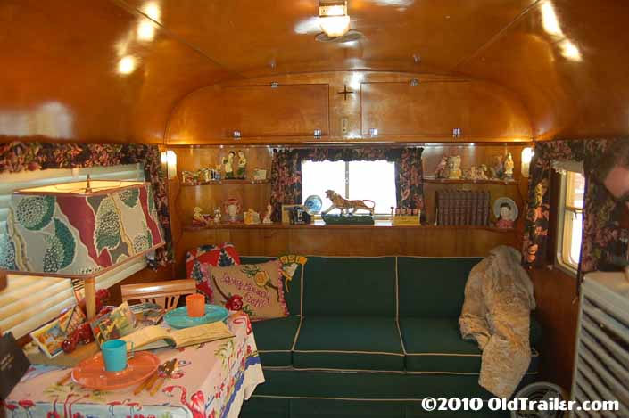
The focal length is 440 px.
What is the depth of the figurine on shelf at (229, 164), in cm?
374.4
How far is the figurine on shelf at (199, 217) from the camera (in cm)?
376.0
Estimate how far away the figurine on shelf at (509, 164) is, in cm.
347.7
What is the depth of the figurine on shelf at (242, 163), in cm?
374.8
